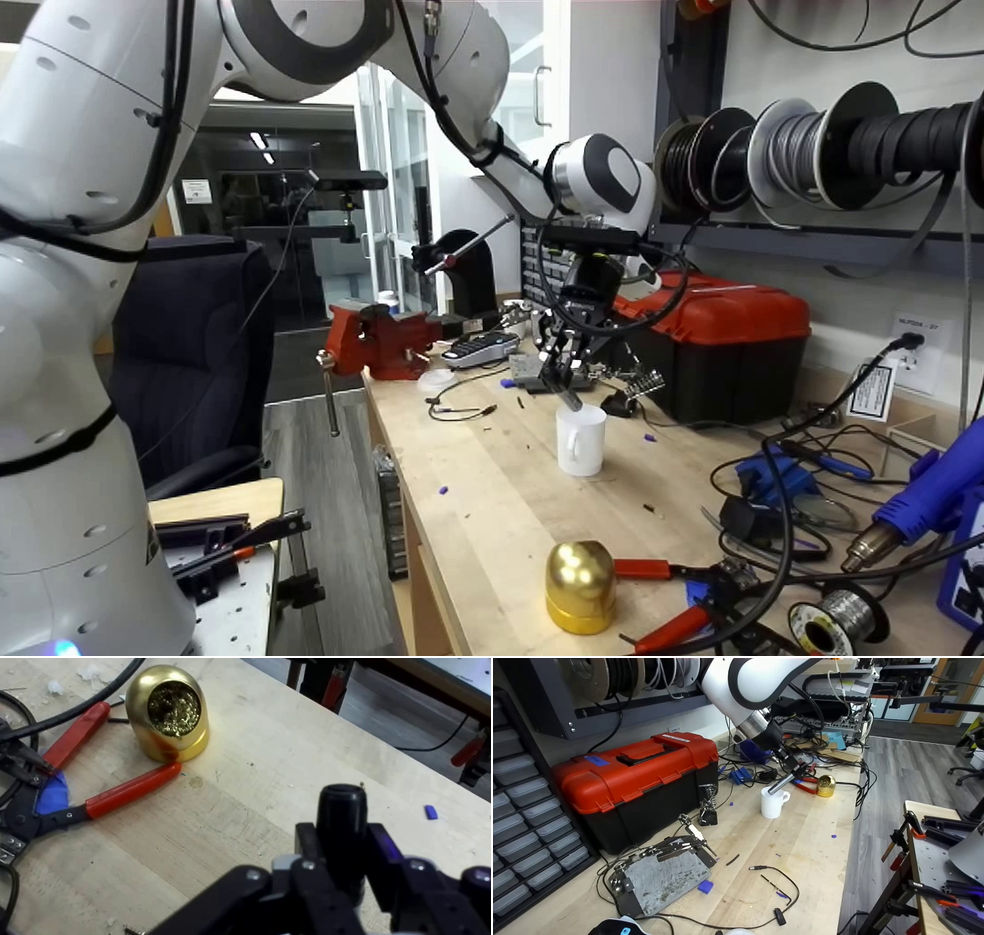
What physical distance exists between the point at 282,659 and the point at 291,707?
131.9 cm

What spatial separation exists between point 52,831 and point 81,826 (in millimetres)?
22

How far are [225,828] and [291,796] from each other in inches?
2.62

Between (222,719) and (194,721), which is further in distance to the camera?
(222,719)

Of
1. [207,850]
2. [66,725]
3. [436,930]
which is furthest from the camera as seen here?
[66,725]

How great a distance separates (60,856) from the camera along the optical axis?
1.080 ft

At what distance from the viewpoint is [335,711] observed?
0.724 metres

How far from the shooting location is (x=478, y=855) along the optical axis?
32.7 cm

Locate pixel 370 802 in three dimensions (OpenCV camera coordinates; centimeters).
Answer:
(11.5, 0.6, 34.9)

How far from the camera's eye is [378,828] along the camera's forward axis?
15.7 centimetres

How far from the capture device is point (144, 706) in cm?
31.8

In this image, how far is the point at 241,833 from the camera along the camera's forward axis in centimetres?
33.7

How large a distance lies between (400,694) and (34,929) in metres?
1.588

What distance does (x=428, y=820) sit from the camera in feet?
1.122

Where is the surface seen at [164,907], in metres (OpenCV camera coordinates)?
(-0.064, 0.089, 0.310)

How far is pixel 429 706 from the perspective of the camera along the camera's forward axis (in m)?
1.540

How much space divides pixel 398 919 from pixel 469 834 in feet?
0.848

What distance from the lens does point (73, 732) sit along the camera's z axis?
1.196ft

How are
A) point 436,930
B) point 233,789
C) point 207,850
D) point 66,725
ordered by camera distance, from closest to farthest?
point 436,930, point 207,850, point 233,789, point 66,725

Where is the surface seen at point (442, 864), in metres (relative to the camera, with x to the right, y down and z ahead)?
(0.171, 0.059, 0.323)

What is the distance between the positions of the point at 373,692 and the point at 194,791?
1414mm

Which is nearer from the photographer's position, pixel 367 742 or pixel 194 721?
pixel 194 721

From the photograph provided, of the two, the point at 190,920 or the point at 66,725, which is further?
the point at 66,725
